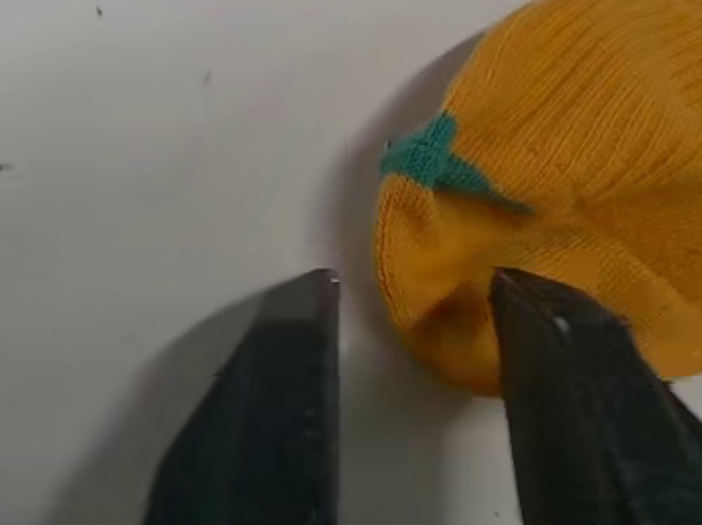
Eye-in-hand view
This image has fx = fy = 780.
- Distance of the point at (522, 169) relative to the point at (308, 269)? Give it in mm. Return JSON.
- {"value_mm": 33}
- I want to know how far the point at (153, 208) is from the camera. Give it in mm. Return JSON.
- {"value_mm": 102}
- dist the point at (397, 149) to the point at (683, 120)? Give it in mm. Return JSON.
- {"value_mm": 48}
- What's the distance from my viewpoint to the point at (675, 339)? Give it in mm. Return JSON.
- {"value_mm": 116}
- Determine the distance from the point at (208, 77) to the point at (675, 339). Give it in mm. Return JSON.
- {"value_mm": 80}
